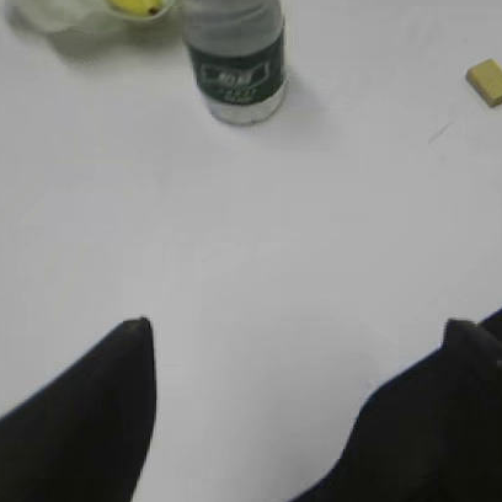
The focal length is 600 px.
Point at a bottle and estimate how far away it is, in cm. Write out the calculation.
Pixel: (233, 14)
Endpoints: (183, 27), (284, 24)
Apparent size = √((284 - 183)² + (27 - 24)²) = 101 px
True size ≈ 6.1 cm
Depth = focal length · true size / apparent size = 600 · 6.1 / 101 = 36.2 cm
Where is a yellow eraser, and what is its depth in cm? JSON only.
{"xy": [486, 75], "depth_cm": 44.1}
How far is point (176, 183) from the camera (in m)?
0.418
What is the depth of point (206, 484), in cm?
33.0
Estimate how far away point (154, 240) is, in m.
0.398
